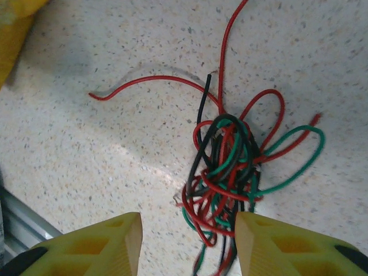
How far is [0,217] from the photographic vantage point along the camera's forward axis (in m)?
0.27

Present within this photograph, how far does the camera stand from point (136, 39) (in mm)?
198

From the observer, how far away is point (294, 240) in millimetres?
71

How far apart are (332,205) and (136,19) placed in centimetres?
22.1

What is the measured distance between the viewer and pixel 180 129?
0.20m

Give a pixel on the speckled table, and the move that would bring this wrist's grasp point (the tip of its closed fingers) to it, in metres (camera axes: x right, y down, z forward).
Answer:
(87, 144), offset (-0.101, -0.030, 0.136)

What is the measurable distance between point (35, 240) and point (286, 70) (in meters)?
0.33

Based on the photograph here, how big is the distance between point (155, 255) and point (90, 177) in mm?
104

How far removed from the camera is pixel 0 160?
270mm

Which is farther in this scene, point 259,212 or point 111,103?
point 111,103

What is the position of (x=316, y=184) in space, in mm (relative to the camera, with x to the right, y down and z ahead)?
(101, 34, 171)

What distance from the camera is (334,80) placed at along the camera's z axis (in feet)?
0.52

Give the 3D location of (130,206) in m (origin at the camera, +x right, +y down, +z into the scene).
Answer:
(-0.054, 0.066, 0.224)

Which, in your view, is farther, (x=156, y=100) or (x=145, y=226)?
(x=145, y=226)

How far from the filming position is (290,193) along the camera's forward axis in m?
0.18

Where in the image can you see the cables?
(230, 173)

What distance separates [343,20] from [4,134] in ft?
1.14

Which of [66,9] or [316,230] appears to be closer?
[316,230]

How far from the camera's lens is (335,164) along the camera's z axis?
6.51 inches
